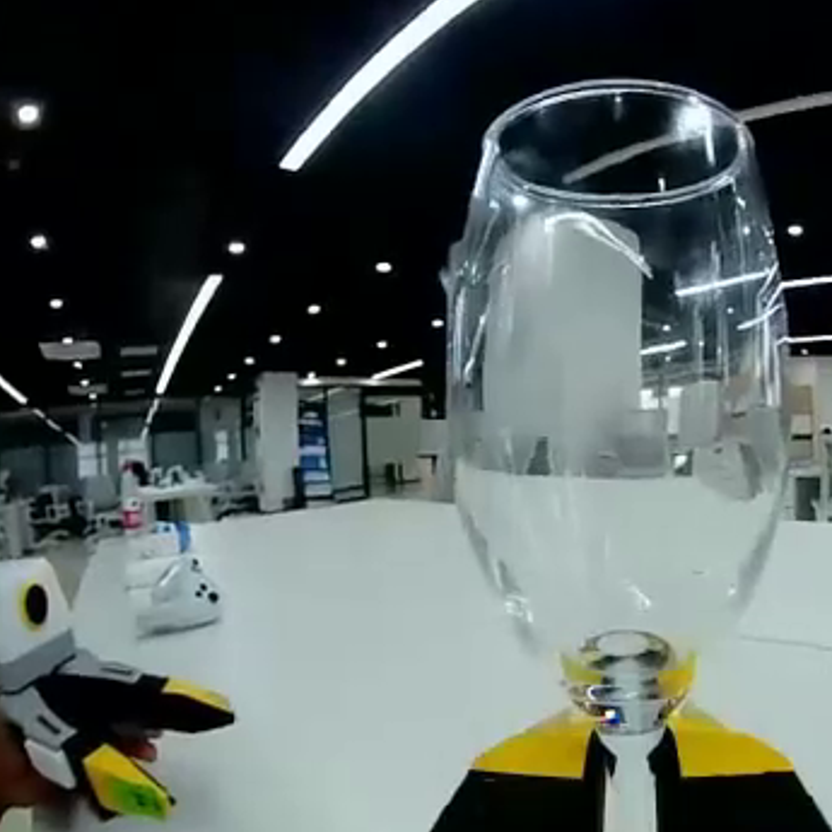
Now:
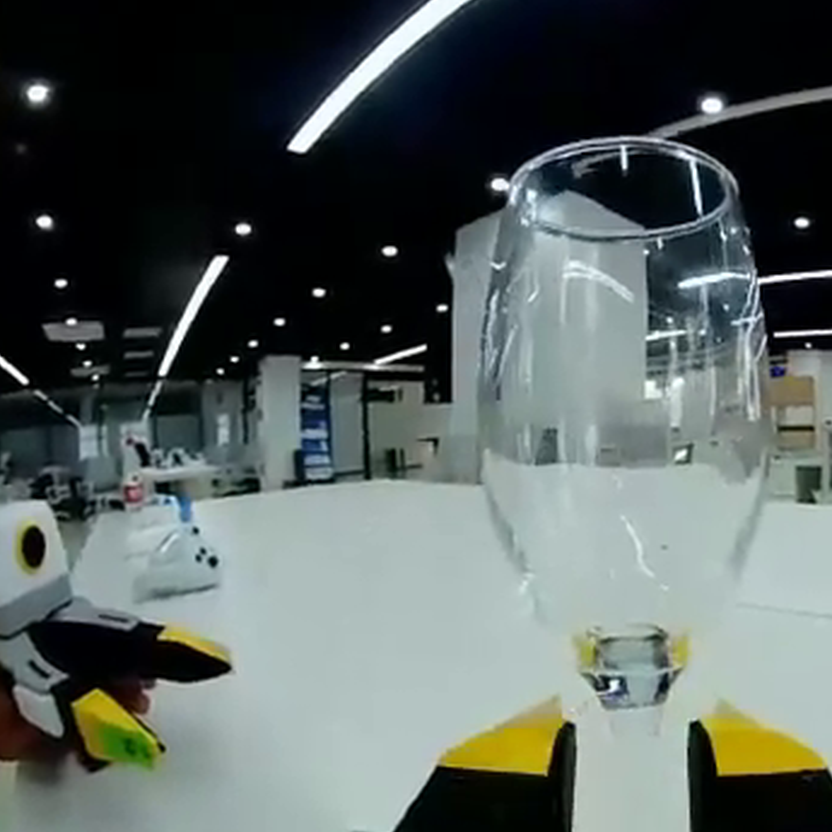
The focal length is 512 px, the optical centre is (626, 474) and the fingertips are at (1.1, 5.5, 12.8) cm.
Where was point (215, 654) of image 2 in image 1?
[219, 705]
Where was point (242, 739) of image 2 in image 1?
[247, 779]
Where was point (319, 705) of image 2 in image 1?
[322, 748]
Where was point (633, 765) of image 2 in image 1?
[630, 793]
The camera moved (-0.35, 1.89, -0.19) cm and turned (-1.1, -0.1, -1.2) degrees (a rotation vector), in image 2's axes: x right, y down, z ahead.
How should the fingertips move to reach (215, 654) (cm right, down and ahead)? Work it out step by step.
Match in image 1: (219, 705)
Lens distortion: too large to triangulate
Estimated depth ~ 19.6 cm
Right of the camera ~ -22.0 cm
Down from the camera ~ 9.7 cm
From the fingertips = (right, down, depth) - fingertips = (-22.0, 9.7, 19.6) - (1.1, 5.5, 12.8) = (-23.1, 4.2, 6.8) cm
If I closed now, would that point be between the fingertips? no
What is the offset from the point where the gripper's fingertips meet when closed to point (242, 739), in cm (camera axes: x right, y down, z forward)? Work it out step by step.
Match in image 1: (247, 779)
Lens distortion: too large to triangulate
Estimated depth ~ 20.3 cm
Right of the camera ~ -22.1 cm
Down from the camera ~ 15.2 cm
From the fingertips = (right, down, depth) - fingertips = (-22.1, 15.2, 20.3) - (1.1, 5.5, 12.8) = (-23.2, 9.7, 7.5) cm
If I closed now, would that point be between the fingertips? no
